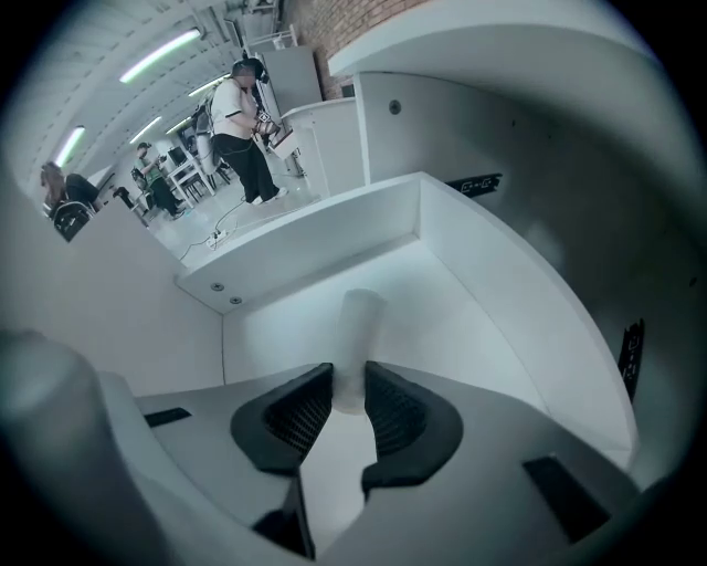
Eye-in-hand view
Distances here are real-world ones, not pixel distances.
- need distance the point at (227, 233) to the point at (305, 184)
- Roughly 3.3 feet.
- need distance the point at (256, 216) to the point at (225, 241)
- Roughly 1.3 feet.
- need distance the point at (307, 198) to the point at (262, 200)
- Roughly 1.6 feet.
